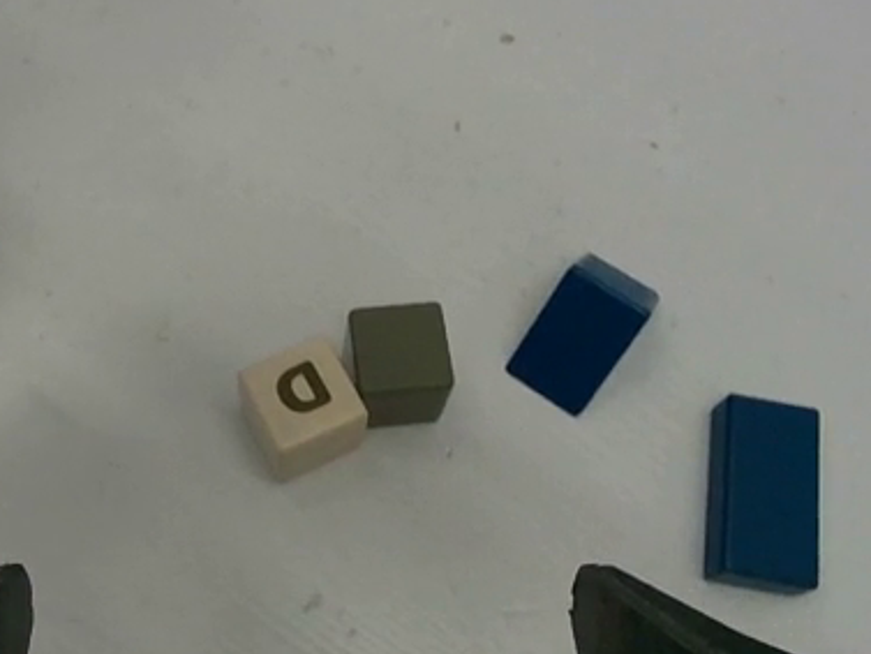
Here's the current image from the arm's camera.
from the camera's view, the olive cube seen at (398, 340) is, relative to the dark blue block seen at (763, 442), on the left.
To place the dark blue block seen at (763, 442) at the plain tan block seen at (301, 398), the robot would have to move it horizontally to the left in the image.
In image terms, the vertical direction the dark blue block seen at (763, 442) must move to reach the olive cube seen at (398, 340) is up.
